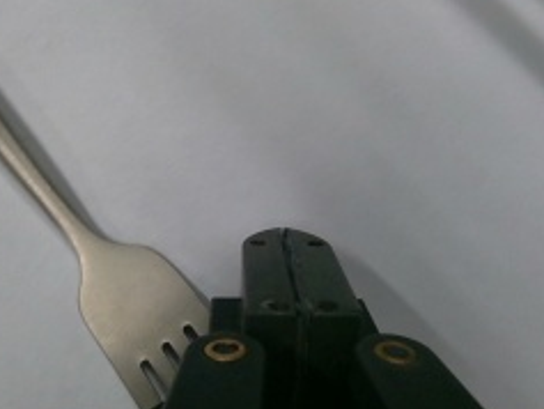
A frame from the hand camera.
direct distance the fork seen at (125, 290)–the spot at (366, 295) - 0.052 metres
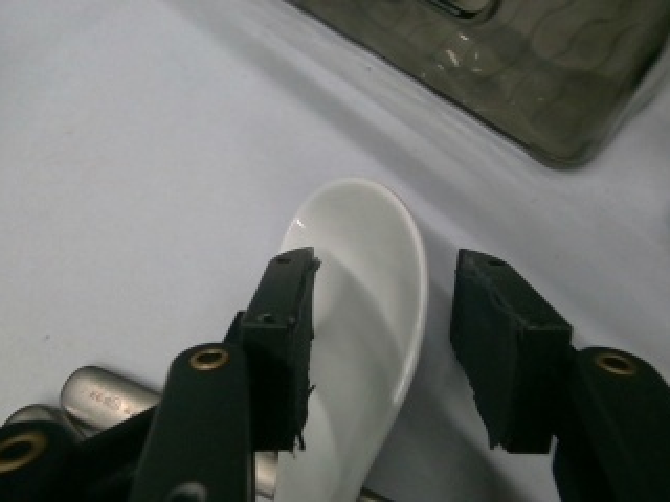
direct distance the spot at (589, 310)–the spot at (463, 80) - 0.069 metres
